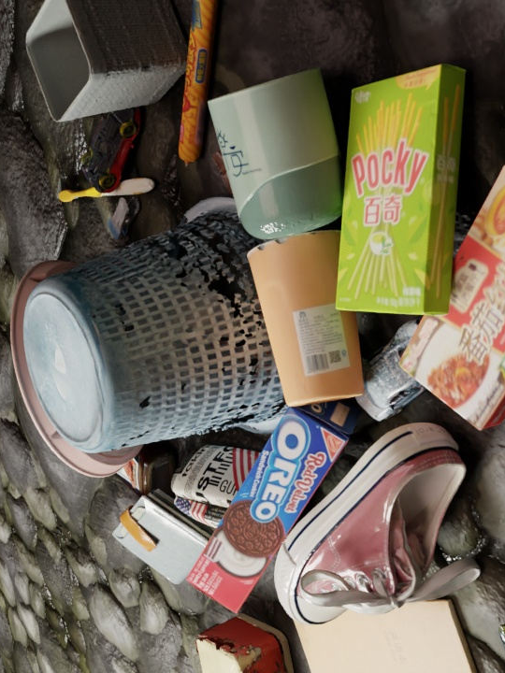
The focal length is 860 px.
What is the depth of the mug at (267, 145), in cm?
63.4
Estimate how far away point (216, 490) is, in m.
0.811
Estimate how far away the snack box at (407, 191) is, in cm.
57.1
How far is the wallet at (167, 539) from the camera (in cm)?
96.1
